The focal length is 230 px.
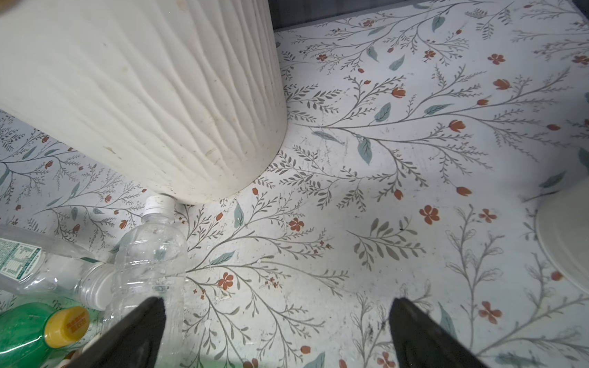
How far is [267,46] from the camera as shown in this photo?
0.20 m

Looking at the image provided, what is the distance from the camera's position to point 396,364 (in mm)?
188

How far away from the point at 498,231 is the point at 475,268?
1.54 inches

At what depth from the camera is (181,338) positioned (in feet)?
0.72

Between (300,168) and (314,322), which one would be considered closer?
(314,322)

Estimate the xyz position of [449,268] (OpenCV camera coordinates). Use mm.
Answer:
(130, 67, 209)

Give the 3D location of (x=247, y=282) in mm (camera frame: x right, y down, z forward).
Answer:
(-48, 92, 231)

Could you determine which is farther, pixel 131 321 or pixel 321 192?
pixel 321 192

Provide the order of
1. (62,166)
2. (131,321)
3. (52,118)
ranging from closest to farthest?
(131,321) < (52,118) < (62,166)

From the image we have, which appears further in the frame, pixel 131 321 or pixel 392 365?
pixel 392 365

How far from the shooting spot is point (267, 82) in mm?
214

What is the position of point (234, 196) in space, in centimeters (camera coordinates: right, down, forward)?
(-7.4, 1.4, 27.6)

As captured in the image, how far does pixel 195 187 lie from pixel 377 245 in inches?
7.41

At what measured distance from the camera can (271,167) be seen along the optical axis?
0.935ft

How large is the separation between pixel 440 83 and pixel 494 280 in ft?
0.68

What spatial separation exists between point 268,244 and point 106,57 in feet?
0.63

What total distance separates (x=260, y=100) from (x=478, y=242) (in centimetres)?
22.5

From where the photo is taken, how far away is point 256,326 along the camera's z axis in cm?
21.3

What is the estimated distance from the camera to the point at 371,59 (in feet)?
1.09

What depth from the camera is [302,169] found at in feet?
0.91

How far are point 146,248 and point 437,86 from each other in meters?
0.36

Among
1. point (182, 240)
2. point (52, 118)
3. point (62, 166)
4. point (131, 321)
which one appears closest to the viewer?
point (131, 321)

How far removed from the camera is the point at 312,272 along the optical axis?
22.5cm
